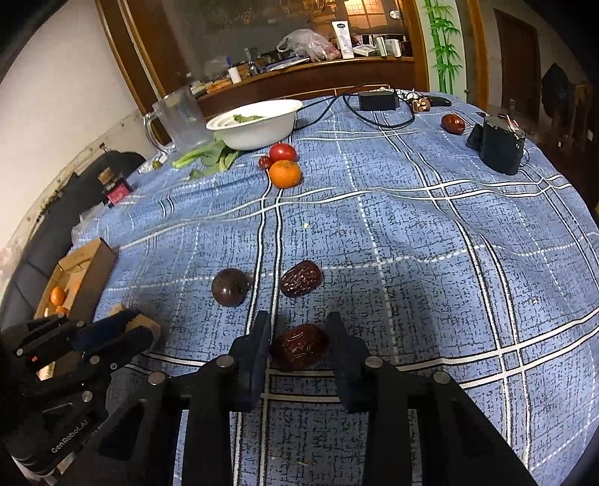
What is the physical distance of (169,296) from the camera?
0.580 feet

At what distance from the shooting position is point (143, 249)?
9.32 inches

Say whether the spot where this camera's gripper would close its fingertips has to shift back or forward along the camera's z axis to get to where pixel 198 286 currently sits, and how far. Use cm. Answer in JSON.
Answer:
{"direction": "forward", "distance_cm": 4.5}

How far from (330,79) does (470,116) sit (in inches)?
22.29

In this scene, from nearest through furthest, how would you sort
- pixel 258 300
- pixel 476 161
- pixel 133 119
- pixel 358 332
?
pixel 358 332, pixel 258 300, pixel 476 161, pixel 133 119

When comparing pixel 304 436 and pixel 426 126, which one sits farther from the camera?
pixel 426 126

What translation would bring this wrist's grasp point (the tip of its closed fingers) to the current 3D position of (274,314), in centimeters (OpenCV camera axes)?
(-1.5, 0.0, 1.4)

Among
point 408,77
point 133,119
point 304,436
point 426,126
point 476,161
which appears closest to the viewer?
point 304,436

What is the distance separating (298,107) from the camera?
28.3cm

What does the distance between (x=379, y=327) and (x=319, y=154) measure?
0.216 m

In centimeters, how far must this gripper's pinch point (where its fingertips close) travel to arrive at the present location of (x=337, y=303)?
2.7

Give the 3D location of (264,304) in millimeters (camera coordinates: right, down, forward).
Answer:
(-21, 31, 151)

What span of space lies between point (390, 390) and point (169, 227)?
27.1 centimetres

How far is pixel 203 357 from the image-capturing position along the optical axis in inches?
5.30

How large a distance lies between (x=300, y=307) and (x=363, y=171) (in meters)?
0.154

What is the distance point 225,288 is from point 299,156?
0.196 metres

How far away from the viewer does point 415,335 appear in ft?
0.361

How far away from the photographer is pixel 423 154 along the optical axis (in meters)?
0.215

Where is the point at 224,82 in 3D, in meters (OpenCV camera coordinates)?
(-0.313, -0.773, 0.758)

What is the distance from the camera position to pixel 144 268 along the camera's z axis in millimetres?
213

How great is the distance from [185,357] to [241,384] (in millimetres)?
92

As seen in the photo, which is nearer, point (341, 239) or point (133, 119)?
point (341, 239)

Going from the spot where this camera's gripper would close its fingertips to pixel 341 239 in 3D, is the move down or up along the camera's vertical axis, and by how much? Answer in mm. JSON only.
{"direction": "up", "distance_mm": 50}

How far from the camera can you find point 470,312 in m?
0.106

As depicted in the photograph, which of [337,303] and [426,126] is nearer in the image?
[337,303]

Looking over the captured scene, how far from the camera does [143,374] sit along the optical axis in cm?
13.3

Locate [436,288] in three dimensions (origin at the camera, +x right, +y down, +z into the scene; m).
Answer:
(0.087, 0.019, 0.122)
